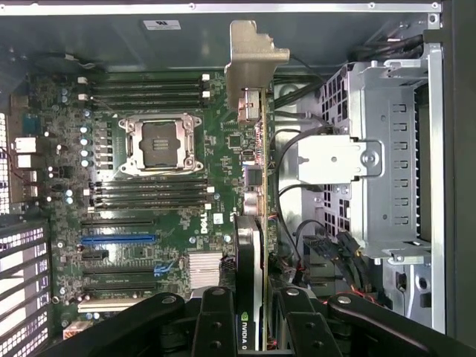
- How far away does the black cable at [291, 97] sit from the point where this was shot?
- approximately 38.3 cm
